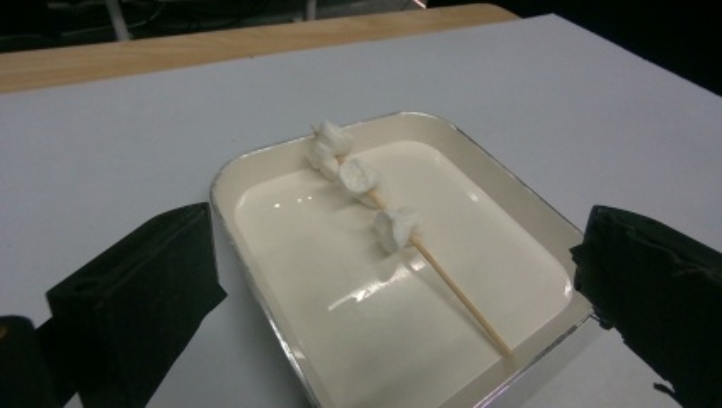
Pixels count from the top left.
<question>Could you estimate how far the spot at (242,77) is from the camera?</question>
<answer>0.27 m</answer>
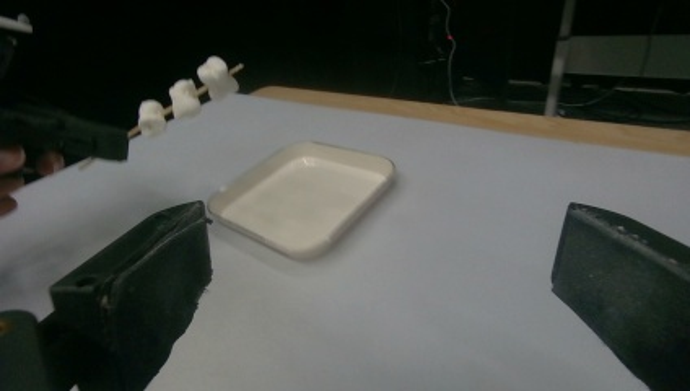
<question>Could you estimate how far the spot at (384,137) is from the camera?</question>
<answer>0.44 m</answer>
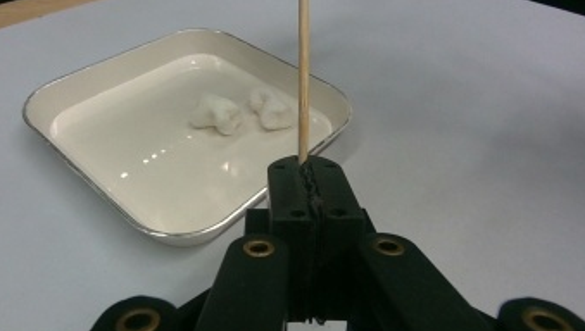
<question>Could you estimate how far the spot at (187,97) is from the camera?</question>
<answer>0.25 m</answer>
